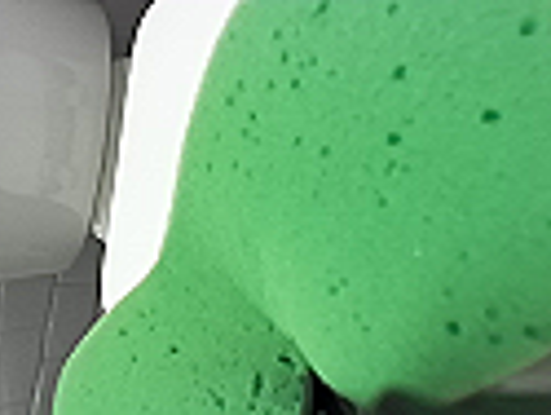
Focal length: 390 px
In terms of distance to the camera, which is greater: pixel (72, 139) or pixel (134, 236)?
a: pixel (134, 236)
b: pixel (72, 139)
b: pixel (72, 139)

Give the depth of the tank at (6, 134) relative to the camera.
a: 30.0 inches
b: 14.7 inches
b: 14.7 inches

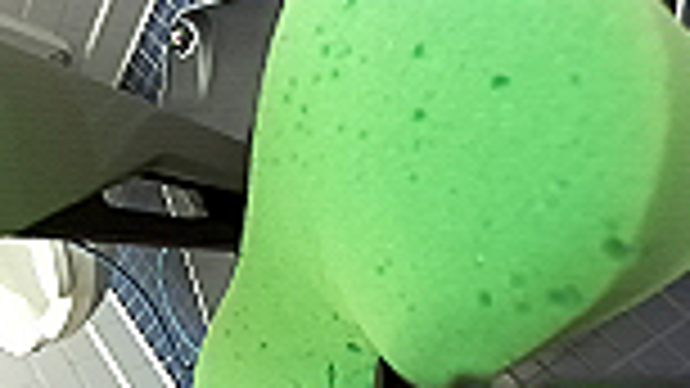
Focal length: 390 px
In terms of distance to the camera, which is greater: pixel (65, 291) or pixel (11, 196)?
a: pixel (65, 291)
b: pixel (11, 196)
a: pixel (65, 291)

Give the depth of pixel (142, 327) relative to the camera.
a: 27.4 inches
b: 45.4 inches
b: 45.4 inches

